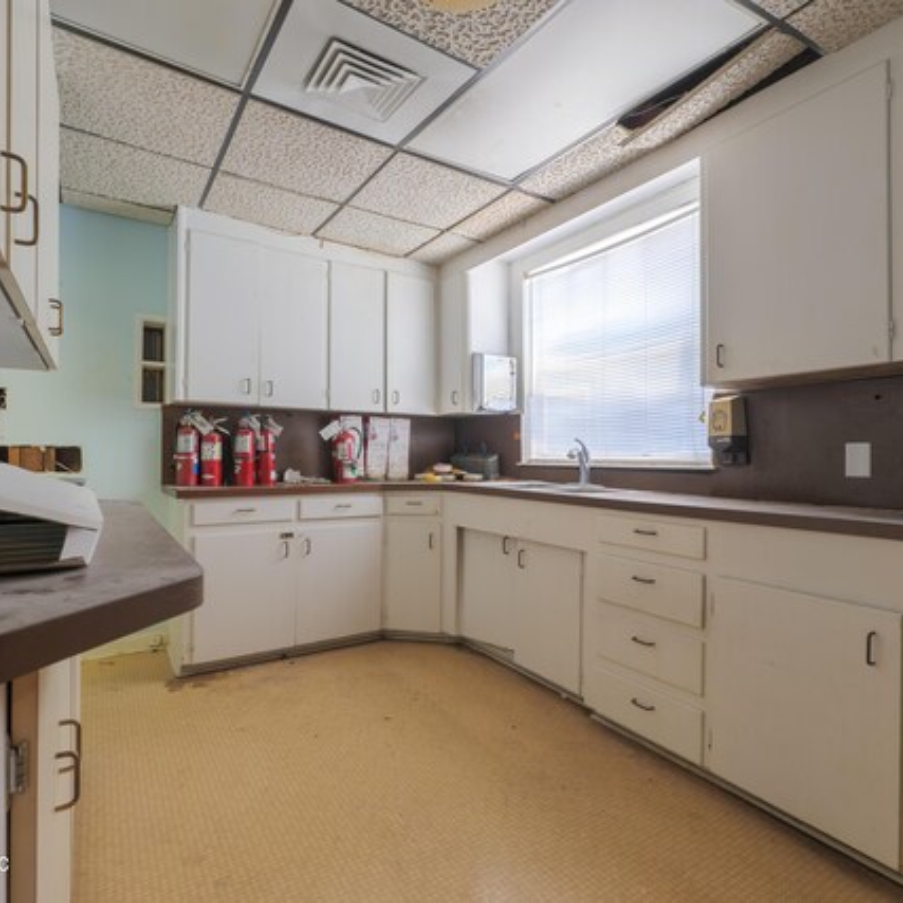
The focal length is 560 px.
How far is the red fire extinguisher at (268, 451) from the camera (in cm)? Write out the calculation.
Endpoints: (270, 416), (264, 486)
Actual size ≈ 40.1 cm
Size in pixels = √((270 - 264)² + (486 - 416)²) = 70 px
Depth = focal length × actual size / size in pixels = 560 × 40.1 / 70 = 320.8 cm
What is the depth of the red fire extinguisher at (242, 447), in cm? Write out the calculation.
Endpoints: (244, 417), (244, 487)
Actual size ≈ 38.9 cm
Size in pixels = 487 - 417 = 70 px
Depth = focal length × actual size / size in pixels = 560 × 38.9 / 70 = 311.2 cm
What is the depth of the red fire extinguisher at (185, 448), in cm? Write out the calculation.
Endpoints: (186, 417), (184, 486)
Actual size ≈ 36.1 cm
Size in pixels = √((186 - 184)² + (486 - 417)²) = 69 px
Depth = focal length × actual size / size in pixels = 560 × 36.1 / 69 = 293.0 cm
